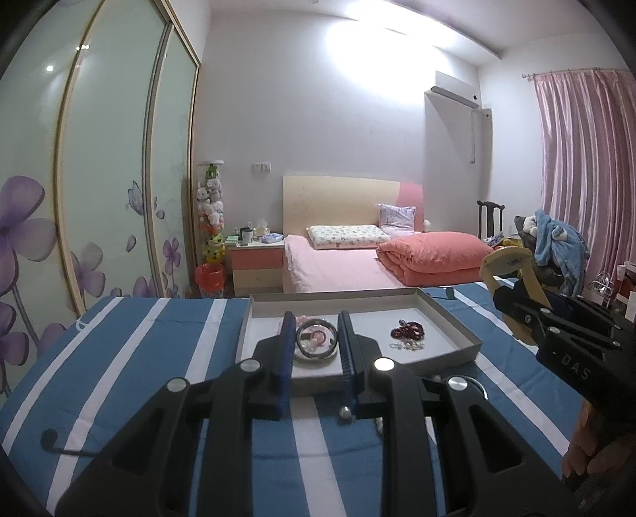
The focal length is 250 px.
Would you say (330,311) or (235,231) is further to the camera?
(235,231)

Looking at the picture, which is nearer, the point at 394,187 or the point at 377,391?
the point at 377,391

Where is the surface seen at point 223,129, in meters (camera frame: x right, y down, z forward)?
(-0.871, -1.215, 1.935)

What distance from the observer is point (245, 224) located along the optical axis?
87.79 inches

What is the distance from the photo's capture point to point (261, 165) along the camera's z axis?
210.7 cm

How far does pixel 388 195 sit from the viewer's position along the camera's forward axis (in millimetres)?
2340

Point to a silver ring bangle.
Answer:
(317, 344)

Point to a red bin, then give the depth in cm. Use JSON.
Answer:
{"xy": [210, 278], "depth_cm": 183.3}

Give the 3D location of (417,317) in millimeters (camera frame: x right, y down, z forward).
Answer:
(183, 107, 413)

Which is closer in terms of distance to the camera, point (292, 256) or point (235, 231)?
point (292, 256)

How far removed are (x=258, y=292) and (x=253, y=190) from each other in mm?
934

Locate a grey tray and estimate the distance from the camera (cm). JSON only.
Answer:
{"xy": [440, 321], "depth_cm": 37.8}

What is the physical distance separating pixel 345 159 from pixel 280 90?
957 mm

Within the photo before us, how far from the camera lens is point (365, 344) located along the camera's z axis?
0.302 ft

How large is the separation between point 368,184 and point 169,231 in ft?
5.998

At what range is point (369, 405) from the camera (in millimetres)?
62

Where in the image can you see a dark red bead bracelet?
(408,331)

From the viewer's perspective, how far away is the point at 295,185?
85.40 inches

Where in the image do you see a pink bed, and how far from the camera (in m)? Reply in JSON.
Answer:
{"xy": [378, 263], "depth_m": 1.665}

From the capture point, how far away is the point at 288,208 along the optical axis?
220.4 centimetres

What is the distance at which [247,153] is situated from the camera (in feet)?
6.727

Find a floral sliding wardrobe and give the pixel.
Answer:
(80, 199)

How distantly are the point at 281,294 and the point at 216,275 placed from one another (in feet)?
5.326
